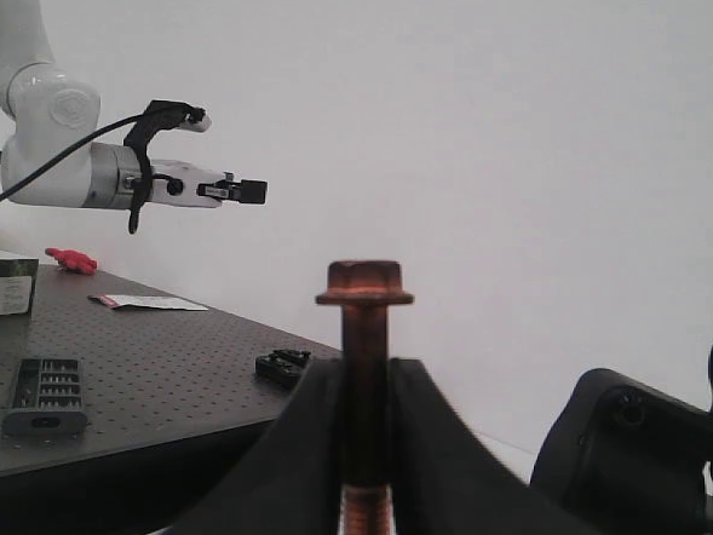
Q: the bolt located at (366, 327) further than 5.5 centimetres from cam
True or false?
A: true
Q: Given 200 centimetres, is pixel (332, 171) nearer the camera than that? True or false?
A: true
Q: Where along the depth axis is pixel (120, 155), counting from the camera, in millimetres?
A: Estimated at 680 millimetres.
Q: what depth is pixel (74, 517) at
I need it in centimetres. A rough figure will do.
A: Maybe 53 centimetres.
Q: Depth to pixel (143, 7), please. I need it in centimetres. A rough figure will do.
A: 155 centimetres.
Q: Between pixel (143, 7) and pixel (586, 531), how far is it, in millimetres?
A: Somewhere around 1749 millimetres.
